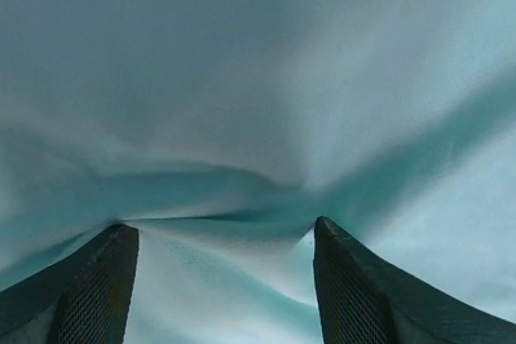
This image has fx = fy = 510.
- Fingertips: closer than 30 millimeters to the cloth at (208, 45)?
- no
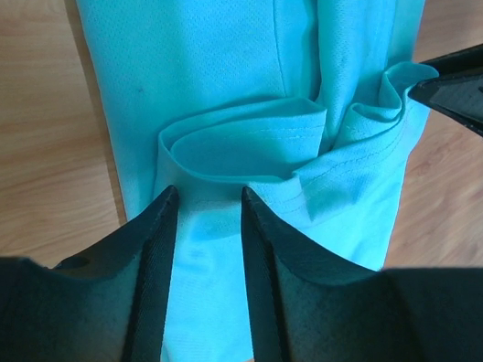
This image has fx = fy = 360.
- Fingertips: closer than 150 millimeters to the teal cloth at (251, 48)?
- yes
